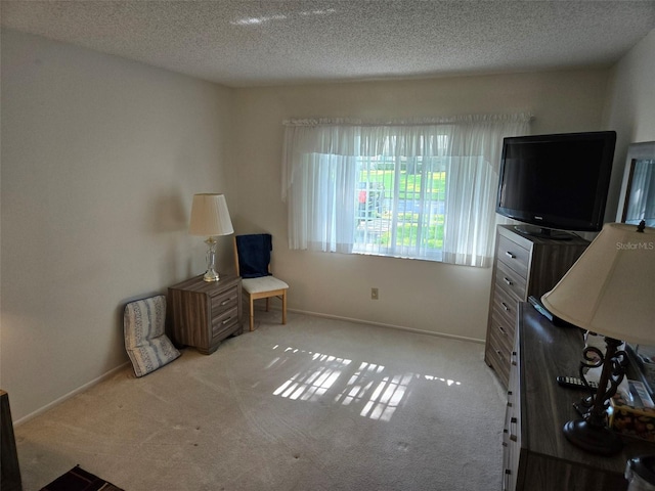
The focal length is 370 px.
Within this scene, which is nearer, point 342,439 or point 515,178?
point 342,439

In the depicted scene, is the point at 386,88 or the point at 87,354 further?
the point at 386,88

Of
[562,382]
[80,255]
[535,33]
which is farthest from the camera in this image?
[80,255]

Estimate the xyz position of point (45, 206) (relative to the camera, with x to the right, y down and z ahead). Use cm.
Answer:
(-183, -26, 240)

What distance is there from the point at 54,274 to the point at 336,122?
2.67 meters

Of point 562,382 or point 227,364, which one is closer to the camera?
point 562,382

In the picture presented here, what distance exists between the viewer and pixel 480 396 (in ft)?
8.91

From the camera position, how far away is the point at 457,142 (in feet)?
10.8

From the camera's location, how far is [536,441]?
112 cm

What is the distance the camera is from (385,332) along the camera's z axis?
12.5ft

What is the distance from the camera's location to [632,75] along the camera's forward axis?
7.77ft

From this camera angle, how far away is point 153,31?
224cm

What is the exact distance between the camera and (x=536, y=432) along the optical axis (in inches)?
45.8

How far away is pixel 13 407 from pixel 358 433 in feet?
7.17

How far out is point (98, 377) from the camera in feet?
9.38

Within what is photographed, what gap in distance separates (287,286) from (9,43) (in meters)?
2.75

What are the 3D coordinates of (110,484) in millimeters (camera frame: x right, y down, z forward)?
(-1134, 1246, 1924)

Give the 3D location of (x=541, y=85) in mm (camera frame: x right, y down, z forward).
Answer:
(1770, -1322, 3047)

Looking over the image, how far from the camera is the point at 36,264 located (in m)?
2.38

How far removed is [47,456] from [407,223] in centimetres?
315

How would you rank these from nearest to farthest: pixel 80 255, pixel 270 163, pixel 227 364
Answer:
pixel 80 255, pixel 227 364, pixel 270 163

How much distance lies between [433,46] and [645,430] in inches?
91.0

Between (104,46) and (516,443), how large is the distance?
3.28 meters
